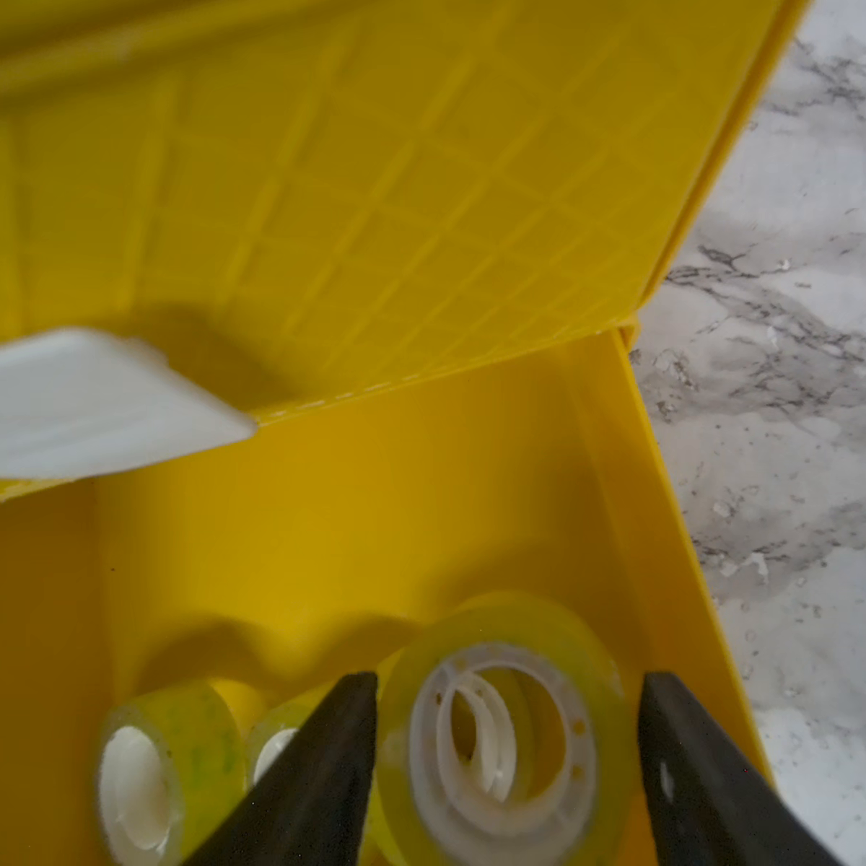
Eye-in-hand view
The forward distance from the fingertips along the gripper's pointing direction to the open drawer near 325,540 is 2.8 in.
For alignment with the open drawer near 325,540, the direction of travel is left.
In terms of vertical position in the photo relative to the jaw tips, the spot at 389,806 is further down.
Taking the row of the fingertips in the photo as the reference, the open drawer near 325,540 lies above it.
